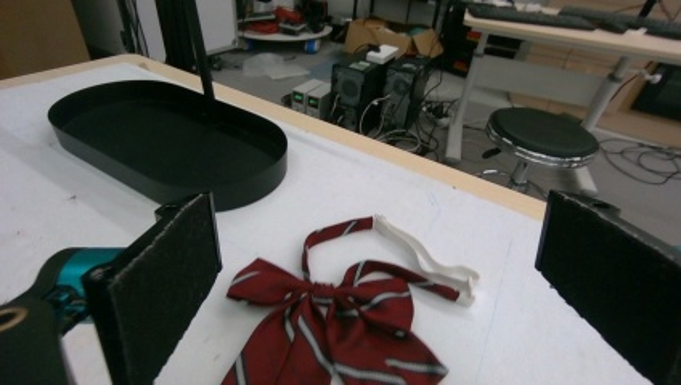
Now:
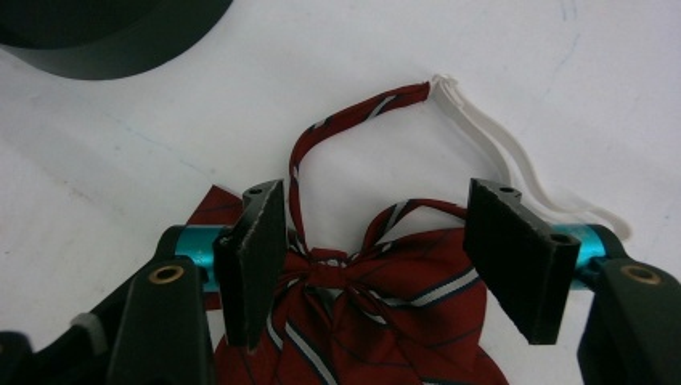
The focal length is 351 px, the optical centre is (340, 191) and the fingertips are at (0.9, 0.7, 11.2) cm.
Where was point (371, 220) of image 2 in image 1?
[347, 269]
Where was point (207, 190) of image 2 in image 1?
[254, 260]
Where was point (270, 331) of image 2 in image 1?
[287, 327]
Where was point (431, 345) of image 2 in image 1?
[385, 323]
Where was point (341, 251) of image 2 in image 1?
[331, 282]
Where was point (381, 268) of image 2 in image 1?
[354, 287]
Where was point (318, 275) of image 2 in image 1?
[319, 291]
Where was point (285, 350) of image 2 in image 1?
[296, 338]
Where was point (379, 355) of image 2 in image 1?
[356, 336]
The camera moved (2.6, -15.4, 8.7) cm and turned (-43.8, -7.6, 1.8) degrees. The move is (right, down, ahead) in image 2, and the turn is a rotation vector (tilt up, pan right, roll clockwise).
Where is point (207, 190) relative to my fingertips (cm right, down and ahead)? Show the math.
In image 1: (254, 260)
Lens distortion: small
With the camera's turn undone = (254, 260) rotated by (43.8, 7.6, -1.8) degrees = (292, -30)
Shift in y = -30 - 190 = -220 px
Pixels from centre = -30 - 191 = -221 px
Depth = (focal length * move down - pixels from centre * move ahead) / shift = (351 * (-15.4) - (-221) * 8.7) / (-220) = (-5405.4 - (-1922.7)) / (-220) = -3482.7 / (-220) = 15.8 cm
Right of the camera = (x - centre x) * depth / focal length = (207 - 340) * 15.8 / 351 = -6.0 cm
Down from the camera = (y - centre y) * depth / focal length = (190 - 191) * 15.8 / 351 = 0.0 cm
From the fingertips = (right, down, depth) - fingertips = (-6.0, 0.0, 15.8) - (0.9, 0.7, 11.2) = (-6.9, -0.7, 4.6) cm
Between the fingers? no
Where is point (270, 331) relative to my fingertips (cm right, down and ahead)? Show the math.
In image 1: (287, 327)
Lens distortion: small
With the camera's turn undone = (287, 327) rotated by (43.8, 7.6, -1.8) degrees = (336, 45)
Shift in y = 45 - 331 = -286 px
Pixels from centre = 45 - 191 = -146 px
Depth = (focal length * move down - pixels from centre * move ahead) / shift = (351 * (-15.4) - (-146) * 8.7) / (-286) = (-5405.4 - (-1270.2)) / (-286) = -4135.2 / (-286) = 14.5 cm
Right of the camera = (x - centre x) * depth / focal length = (270 - 340) * 14.5 / 351 = -2.9 cm
Down from the camera = (y - centre y) * depth / focal length = (331 - 191) * 14.5 / 351 = 5.8 cm
From the fingertips = (right, down, depth) - fingertips = (-2.9, 5.8, 14.5) - (0.9, 0.7, 11.2) = (-3.8, 5.1, 3.3) cm
Between the fingers? no
